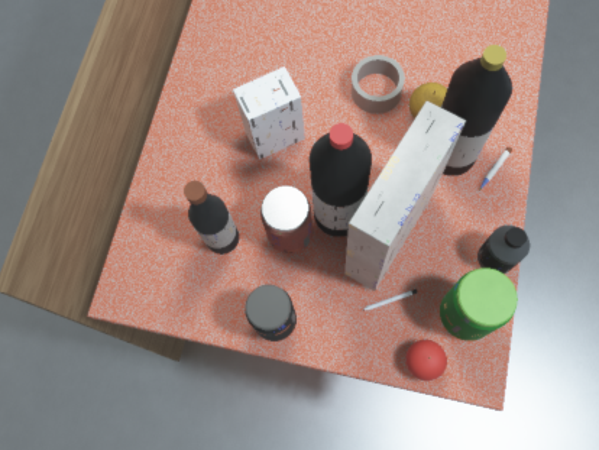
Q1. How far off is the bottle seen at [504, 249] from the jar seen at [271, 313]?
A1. 367 mm

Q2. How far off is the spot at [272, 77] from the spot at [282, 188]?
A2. 187 mm

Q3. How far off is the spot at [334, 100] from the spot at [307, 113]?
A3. 58 mm

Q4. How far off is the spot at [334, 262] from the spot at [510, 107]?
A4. 435 mm

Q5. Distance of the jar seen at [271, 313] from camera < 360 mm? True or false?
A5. false

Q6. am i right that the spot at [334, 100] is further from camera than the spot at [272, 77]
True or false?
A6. true

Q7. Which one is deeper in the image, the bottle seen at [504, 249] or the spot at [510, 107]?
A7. the spot at [510, 107]

